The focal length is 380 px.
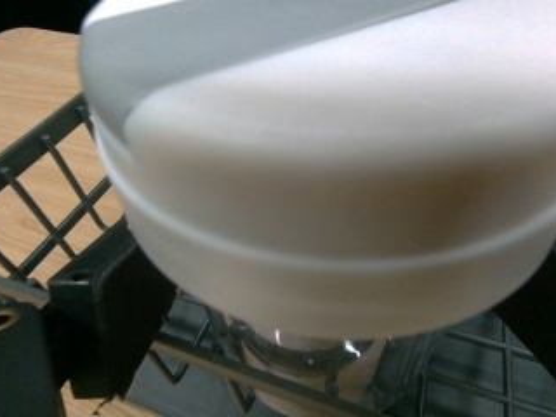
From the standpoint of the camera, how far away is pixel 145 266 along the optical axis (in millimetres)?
77

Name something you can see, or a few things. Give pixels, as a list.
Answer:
- container (357, 193)

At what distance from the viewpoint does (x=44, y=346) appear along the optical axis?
5.6cm

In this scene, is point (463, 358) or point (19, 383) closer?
point (19, 383)

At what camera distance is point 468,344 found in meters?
0.158

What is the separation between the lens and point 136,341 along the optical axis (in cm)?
7.5

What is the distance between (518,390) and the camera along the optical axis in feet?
0.476

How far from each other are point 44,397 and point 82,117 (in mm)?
129

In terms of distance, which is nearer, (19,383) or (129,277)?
(19,383)

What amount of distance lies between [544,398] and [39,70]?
0.485 meters

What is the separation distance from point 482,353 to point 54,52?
48.6cm

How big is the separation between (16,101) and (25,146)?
28.0 cm

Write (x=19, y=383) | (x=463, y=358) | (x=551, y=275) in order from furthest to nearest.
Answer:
(x=463, y=358), (x=551, y=275), (x=19, y=383)

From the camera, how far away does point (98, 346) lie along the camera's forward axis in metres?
0.066

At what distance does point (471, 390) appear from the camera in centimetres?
14.3

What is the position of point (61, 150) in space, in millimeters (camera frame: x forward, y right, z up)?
(300, -169, 46)

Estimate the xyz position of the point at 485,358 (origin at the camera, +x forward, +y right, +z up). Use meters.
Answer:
(0.154, 0.087, -0.063)

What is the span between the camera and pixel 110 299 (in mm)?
66
